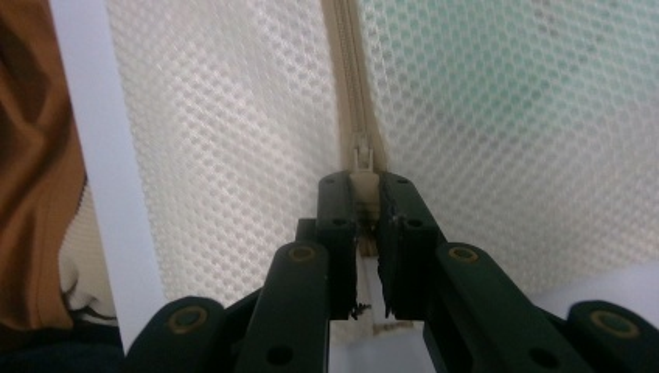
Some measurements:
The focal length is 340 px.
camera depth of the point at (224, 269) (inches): 5.0
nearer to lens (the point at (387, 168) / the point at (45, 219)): point at (387, 168)
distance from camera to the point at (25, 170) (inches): 7.6
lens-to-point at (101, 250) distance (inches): 7.1
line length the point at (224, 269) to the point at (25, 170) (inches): 6.1
